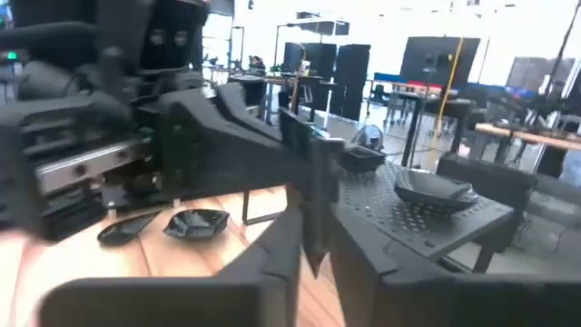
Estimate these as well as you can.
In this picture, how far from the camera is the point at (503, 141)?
About 244.4 cm.
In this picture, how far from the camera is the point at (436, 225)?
About 30.3 cm.
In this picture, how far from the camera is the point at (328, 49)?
About 441.9 cm.
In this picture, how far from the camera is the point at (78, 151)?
About 12.8 cm.
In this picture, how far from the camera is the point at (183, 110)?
About 14.7 cm.
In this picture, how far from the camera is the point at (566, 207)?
About 203.4 cm.
